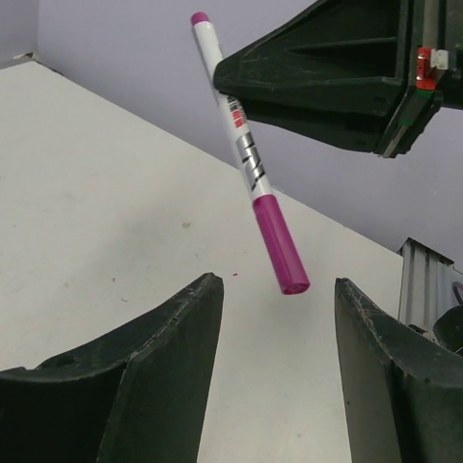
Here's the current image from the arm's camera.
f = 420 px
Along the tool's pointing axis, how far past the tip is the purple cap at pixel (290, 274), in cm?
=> Looks like 1.1 cm.
